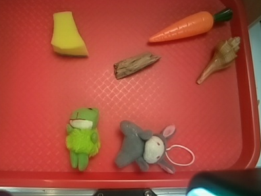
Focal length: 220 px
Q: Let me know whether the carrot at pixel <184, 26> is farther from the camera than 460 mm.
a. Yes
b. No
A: b.
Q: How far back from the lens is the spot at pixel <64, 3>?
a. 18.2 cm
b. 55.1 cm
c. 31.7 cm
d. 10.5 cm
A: c.
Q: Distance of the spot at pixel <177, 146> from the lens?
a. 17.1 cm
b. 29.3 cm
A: b.
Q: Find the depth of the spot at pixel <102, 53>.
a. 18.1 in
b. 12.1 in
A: b.
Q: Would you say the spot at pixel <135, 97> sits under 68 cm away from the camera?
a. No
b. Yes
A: b.
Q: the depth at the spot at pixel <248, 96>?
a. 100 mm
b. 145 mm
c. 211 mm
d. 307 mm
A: d.
